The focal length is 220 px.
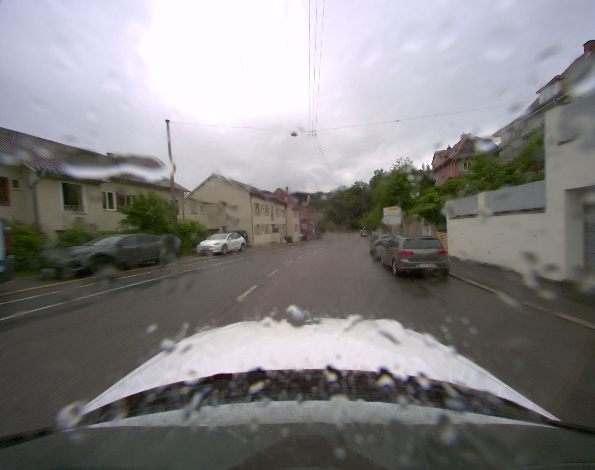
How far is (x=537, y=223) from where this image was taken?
21.9 ft

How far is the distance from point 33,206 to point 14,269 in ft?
32.1

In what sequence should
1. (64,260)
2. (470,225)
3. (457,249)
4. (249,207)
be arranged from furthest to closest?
(249,207) > (457,249) > (470,225) > (64,260)

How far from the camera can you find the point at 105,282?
23.2 feet

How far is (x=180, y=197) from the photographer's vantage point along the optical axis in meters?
22.7

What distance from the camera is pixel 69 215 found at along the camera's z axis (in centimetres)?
1297

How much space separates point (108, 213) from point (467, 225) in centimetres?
2242

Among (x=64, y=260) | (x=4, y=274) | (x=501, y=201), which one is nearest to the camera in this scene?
(x=4, y=274)

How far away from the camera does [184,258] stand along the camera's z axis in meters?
13.5

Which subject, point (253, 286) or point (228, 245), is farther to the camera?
point (228, 245)

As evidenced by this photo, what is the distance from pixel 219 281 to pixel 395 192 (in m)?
34.1

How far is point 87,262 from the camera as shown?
7.44 meters

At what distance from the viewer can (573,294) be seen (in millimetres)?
4849

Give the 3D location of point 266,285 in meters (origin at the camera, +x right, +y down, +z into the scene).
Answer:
(-1.05, 1.51, 6.62)

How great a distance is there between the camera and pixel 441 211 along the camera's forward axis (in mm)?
16511

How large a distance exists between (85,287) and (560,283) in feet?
42.0

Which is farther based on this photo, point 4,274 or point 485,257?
point 485,257

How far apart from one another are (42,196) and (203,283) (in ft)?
41.2

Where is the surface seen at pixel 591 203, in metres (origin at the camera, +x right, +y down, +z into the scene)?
(7.41, -0.77, 5.69)

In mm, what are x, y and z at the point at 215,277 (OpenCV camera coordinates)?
(-2975, 1496, 7716)

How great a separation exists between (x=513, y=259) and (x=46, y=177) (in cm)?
2194

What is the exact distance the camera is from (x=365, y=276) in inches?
308

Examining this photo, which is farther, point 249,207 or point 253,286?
point 249,207
